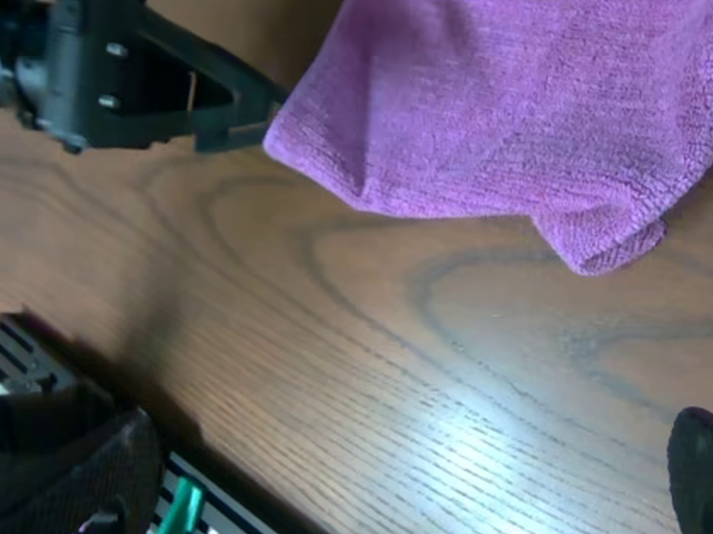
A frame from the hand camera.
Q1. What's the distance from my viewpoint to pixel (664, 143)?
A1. About 9.1 inches

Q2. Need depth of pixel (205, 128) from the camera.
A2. About 10.0 inches

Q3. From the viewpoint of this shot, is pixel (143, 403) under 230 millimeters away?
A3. No

